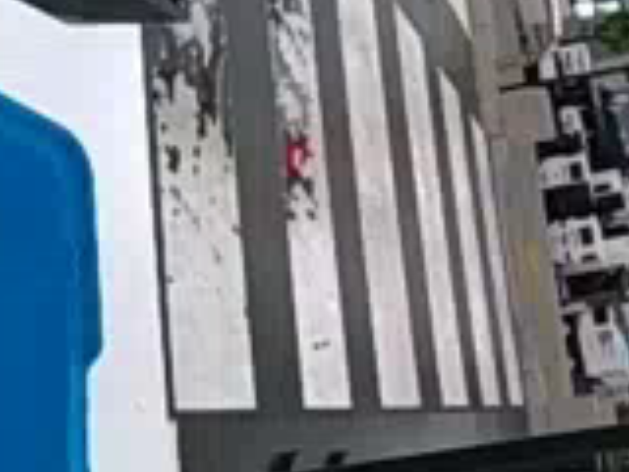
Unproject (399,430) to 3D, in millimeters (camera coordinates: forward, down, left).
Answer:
(3542, 812, -356)

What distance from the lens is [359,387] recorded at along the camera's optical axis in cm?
321.0

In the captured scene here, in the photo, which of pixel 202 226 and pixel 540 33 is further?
pixel 540 33

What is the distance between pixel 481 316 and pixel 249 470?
3.319 metres

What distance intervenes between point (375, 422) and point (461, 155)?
112.36 inches

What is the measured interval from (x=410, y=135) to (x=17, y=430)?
4.208m

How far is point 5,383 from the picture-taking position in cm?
46.3

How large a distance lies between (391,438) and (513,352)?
3108mm

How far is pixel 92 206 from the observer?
0.490 metres

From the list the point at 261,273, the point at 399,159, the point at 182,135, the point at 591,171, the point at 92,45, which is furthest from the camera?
the point at 591,171

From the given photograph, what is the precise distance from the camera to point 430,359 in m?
4.199

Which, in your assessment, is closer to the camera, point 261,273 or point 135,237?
point 135,237

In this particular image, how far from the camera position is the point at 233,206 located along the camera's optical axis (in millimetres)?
2568

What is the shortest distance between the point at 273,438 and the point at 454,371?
2.227 metres

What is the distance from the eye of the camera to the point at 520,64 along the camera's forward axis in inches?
277.58

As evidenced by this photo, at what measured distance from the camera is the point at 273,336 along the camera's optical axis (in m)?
2.640

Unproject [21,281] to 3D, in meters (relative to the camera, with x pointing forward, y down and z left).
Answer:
(0.473, 0.024, 0.144)

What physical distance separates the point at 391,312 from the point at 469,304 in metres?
1.520

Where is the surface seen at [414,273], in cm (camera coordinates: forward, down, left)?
(416.7, 18.3, -49.6)

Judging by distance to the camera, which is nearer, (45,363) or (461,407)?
(45,363)

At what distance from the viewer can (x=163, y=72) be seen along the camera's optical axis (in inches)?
92.05

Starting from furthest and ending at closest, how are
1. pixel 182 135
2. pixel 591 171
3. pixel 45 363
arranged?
pixel 591 171, pixel 182 135, pixel 45 363

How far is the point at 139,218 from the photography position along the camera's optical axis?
2.199ft
